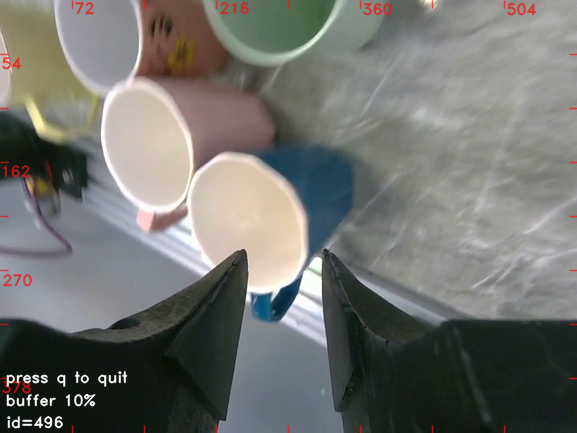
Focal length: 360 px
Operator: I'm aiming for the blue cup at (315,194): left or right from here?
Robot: right
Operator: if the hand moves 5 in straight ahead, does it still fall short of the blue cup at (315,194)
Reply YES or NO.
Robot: NO
